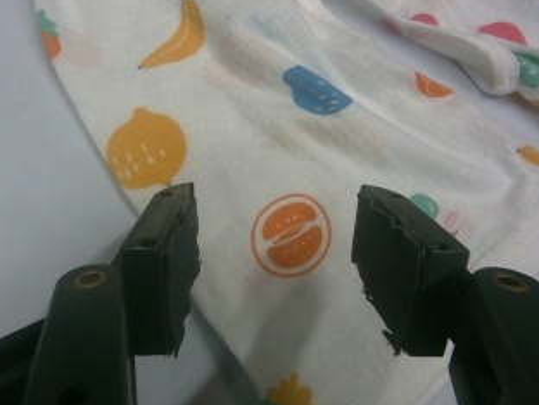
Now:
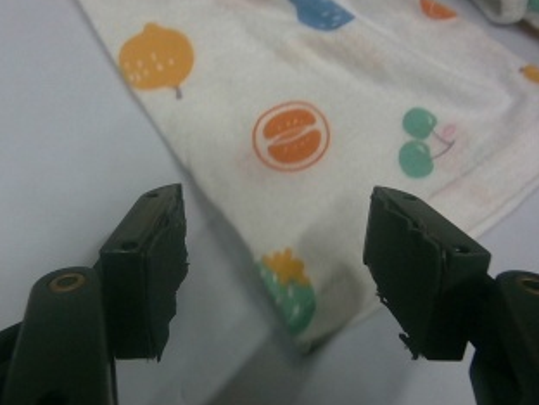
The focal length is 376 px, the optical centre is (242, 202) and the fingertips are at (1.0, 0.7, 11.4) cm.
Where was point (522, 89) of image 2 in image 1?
[521, 170]
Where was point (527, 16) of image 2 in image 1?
[519, 89]
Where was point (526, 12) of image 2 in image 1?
[517, 86]
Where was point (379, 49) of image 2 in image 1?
[378, 134]
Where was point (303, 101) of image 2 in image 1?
[302, 193]
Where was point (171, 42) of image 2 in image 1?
[162, 130]
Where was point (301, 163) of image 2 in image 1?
[303, 266]
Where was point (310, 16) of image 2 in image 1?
[306, 99]
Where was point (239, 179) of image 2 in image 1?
[237, 290]
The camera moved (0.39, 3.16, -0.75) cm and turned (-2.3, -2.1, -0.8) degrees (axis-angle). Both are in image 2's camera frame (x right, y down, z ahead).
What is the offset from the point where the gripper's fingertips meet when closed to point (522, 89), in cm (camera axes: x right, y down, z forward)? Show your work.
In image 1: (521, 170)
Lens distortion: small
With the camera's turn undone = (521, 170) rotated by (2.3, 2.1, 0.8) degrees = (545, 158)
Parallax in y = 158 - 89 = 69 px
Pixels from centre = 158 - 202 = -44 px
Depth = (focal length × move down - pixels from centre × move ahead) / parallax = (376 × 3.16 - (-44) × (-0.75)) / 69 = (1188.16 - 33) / 69 = 1155.16 / 69 = 16.7 cm
Right of the camera ≈ 12.6 cm
Down from the camera ≈ -5.1 cm
Offset = (right, down, depth) - fingertips = (12.6, -5.1, 16.7) - (1.0, 0.7, 11.4) = (11.6, -5.8, 5.3) cm
Is that point where the fingertips would close? no
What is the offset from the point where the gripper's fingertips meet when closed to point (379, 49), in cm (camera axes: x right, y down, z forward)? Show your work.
In image 1: (378, 134)
Lens distortion: small
With the camera's turn undone = (378, 134) rotated by (2.3, 2.1, 0.8) degrees = (396, 119)
Parallax in y = 119 - 49 = 70 px
Pixels from centre = 119 - 202 = -83 px
Depth = (focal length × move down - pixels from centre × move ahead) / parallax = (376 × 3.16 - (-83) × (-0.75)) / 70 = (1188.16 - 62.25) / 70 = 1125.91 / 70 = 16.1 cm
Right of the camera = (x - centre x) × depth / focal length = (379 - 242) × 16.1 / 376 = 5.9 cm
Down from the camera = (y - centre y) × depth / focal length = (49 - 202) × 16.1 / 376 = -6.6 cm
Offset = (right, down, depth) - fingertips = (5.9, -6.6, 16.1) - (1.0, 0.7, 11.4) = (4.9, -7.3, 4.7) cm
Is that point where the fingertips would close? no
